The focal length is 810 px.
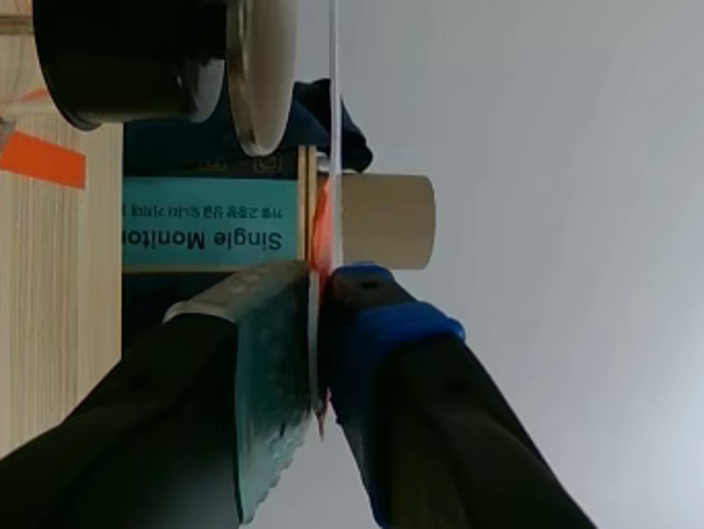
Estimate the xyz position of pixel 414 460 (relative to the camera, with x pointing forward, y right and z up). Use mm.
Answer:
(91, 7, -22)

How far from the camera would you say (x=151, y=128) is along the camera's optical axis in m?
0.57

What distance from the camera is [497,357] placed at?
1.45 m

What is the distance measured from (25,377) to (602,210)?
959 mm

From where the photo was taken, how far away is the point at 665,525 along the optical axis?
184.8 centimetres

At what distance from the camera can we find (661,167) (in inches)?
43.95

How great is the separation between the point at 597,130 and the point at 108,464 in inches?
42.90

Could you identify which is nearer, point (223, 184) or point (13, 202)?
point (13, 202)

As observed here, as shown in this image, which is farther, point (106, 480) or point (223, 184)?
point (223, 184)

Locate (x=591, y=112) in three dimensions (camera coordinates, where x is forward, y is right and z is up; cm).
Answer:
(106.5, 32.2, 20.4)

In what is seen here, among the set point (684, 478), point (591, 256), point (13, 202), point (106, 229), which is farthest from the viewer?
point (684, 478)

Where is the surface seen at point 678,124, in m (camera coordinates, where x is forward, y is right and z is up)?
(1.065, 0.442, 0.190)

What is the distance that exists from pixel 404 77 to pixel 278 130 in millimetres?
922

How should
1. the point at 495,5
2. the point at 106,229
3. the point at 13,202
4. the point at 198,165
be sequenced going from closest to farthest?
the point at 13,202
the point at 106,229
the point at 198,165
the point at 495,5

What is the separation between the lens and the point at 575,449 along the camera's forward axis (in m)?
1.64

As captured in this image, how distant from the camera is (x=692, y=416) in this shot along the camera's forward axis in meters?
1.52

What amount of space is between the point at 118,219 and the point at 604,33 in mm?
709

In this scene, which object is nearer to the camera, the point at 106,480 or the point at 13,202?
the point at 106,480

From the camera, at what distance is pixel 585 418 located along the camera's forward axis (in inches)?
61.36

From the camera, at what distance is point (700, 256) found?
48.12 inches

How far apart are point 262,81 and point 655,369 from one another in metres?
1.42

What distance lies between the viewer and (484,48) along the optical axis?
101.7 centimetres

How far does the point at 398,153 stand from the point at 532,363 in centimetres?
52.5
